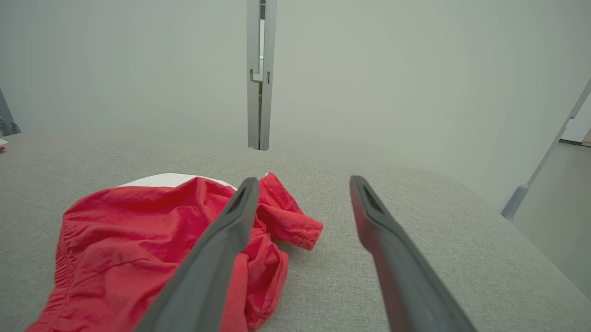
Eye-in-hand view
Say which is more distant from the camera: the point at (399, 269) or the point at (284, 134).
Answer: The point at (284, 134).
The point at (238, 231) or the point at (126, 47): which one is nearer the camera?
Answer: The point at (238, 231).
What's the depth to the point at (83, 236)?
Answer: 0.203 meters.
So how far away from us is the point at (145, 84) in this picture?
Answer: 0.742 meters.
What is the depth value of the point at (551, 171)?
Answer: 0.738 meters.
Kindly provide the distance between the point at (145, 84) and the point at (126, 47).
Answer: 0.117 meters.
